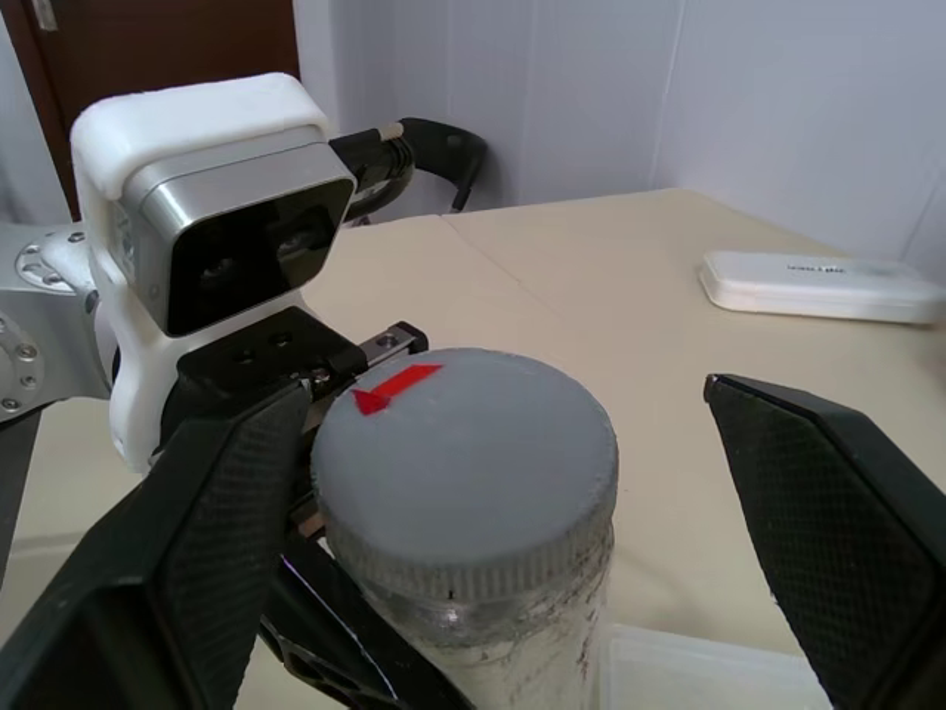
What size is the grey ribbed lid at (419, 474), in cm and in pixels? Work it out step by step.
Actual span: about 4.7 cm
Endpoints: (314, 474), (615, 474)
Apparent span = 615 - 314 = 301 px
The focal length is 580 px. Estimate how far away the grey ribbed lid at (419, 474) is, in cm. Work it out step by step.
Distance = focal length * actual span / apparent span = 580 * 4.7 / 301 = 9.1 cm
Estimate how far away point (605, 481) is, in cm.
8.8
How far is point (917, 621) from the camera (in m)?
0.06
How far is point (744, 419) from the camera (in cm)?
8.9
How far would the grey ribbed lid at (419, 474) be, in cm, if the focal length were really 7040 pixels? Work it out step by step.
Distance = focal length * actual span / apparent span = 7040 * 4.7 / 301 = 109.9 cm
